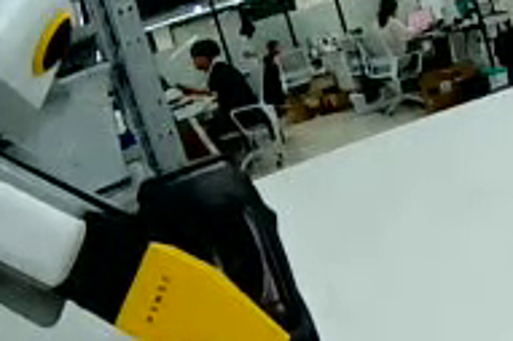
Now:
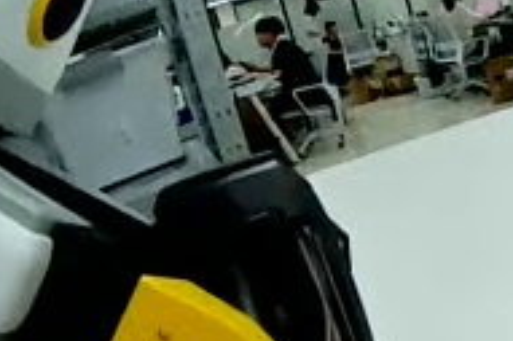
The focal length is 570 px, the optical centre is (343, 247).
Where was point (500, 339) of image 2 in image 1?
[394, 292]
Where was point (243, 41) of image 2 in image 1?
[179, 64]
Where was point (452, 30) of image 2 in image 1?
[386, 46]
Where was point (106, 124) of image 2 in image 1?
[54, 150]
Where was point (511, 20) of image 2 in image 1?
[444, 33]
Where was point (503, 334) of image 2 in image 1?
[397, 289]
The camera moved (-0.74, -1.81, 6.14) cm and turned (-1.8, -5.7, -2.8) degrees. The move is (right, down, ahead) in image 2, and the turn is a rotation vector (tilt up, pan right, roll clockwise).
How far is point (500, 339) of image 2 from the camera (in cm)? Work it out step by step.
Match in image 1: (394, 292)
Lens distortion: too large to triangulate
Estimated depth ≈ 19.1 cm
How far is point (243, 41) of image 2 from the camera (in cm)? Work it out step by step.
Match in image 1: (179, 64)
Lens distortion: too large to triangulate
Estimated depth ≈ 496.7 cm
